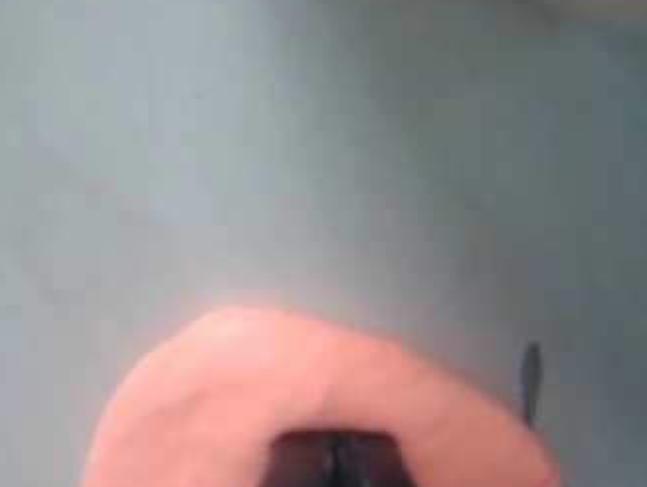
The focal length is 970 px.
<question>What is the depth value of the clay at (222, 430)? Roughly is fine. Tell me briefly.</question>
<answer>Around 111 mm.</answer>
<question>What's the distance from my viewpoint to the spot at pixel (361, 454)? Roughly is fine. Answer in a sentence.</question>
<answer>The camera is 107 mm from the spot at pixel (361, 454).</answer>
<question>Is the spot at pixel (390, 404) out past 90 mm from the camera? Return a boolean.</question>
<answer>true</answer>
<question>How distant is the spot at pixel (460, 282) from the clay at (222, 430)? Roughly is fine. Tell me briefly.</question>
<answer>Roughly 32 mm in a straight line.</answer>
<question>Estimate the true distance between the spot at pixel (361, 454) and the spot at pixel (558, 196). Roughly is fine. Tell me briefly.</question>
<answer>Roughly 36 mm.</answer>
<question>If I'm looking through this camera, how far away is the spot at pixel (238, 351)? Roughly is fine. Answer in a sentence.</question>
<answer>The camera is 110 mm from the spot at pixel (238, 351).</answer>
